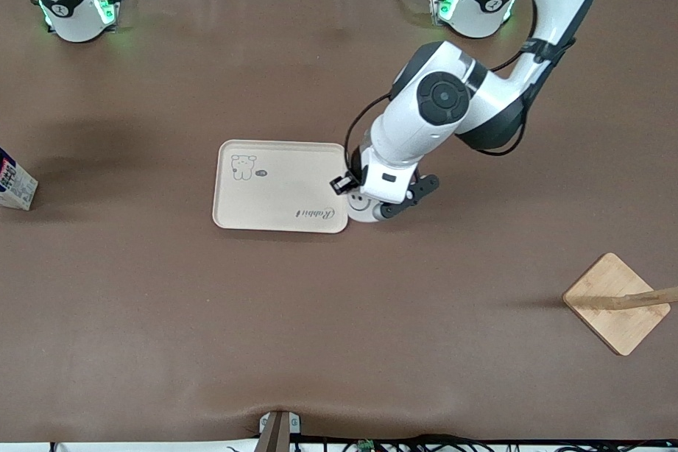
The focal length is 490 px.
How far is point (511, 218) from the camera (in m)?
1.092
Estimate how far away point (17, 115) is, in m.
1.214
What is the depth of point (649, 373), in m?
0.973
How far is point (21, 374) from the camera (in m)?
0.998
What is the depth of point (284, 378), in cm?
98.3
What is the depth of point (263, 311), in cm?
103.3
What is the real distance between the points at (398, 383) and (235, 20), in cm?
96.3
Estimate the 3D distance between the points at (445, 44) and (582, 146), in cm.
71.5
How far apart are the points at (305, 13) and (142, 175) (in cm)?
60.0
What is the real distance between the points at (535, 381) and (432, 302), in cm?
24.5
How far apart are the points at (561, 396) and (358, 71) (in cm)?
84.5
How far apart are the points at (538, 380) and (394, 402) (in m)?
0.297
